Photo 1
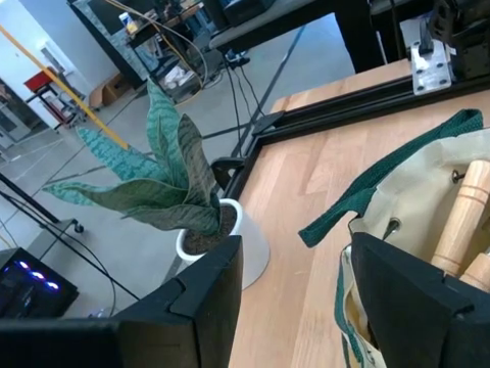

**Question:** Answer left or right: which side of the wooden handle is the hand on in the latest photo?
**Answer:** Left.

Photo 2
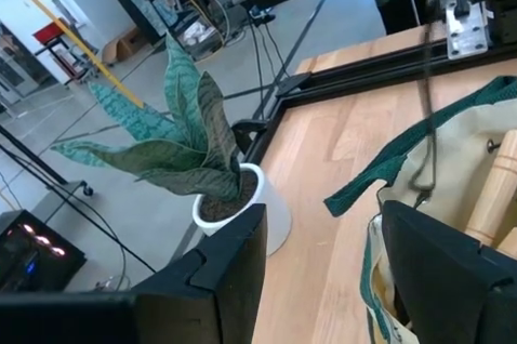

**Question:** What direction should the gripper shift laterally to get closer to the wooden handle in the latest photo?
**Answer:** Right.

